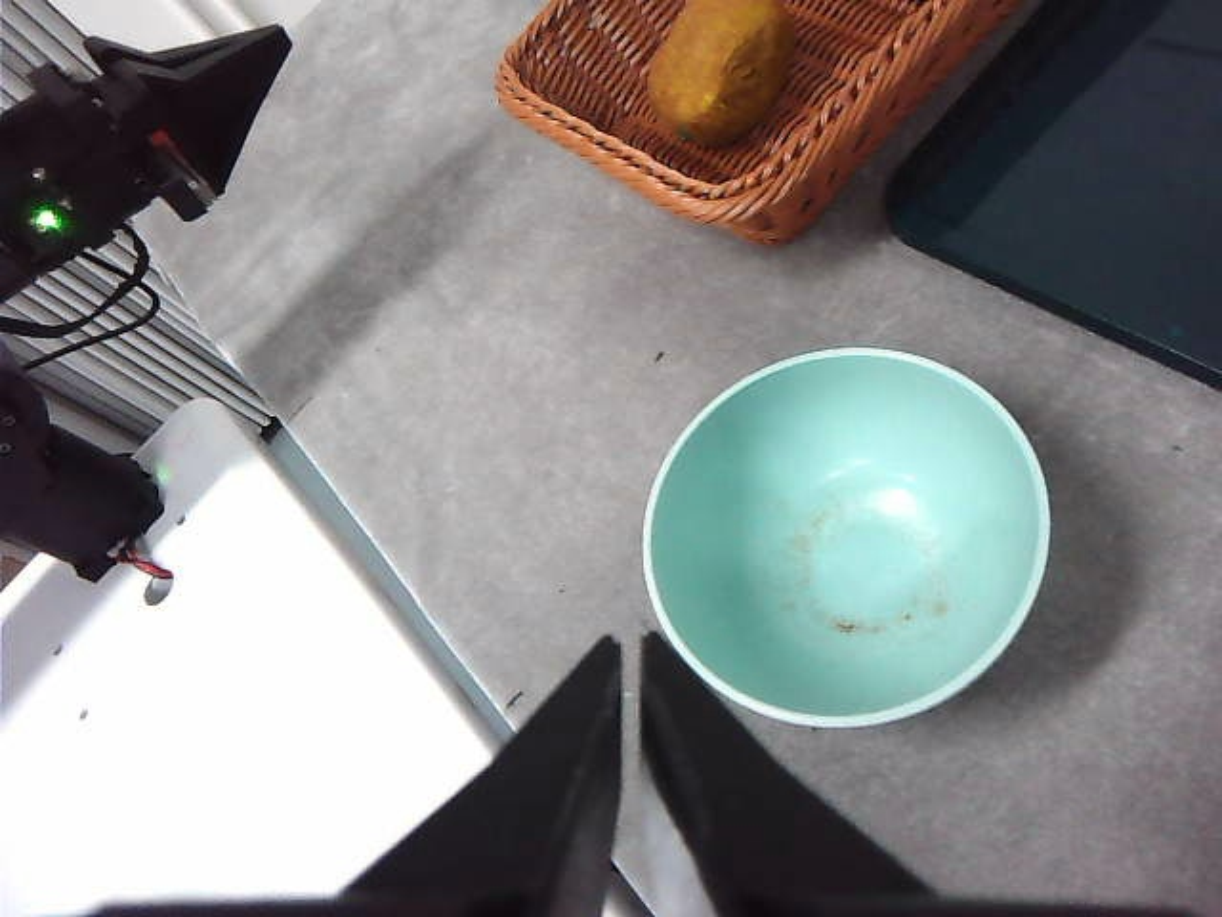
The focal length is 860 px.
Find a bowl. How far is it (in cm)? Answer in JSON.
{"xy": [846, 516], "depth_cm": 31.2}
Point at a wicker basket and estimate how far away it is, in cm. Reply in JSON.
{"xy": [548, 65], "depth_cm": 42.3}
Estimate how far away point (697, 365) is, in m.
0.37
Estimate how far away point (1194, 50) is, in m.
0.33
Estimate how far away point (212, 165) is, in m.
0.39
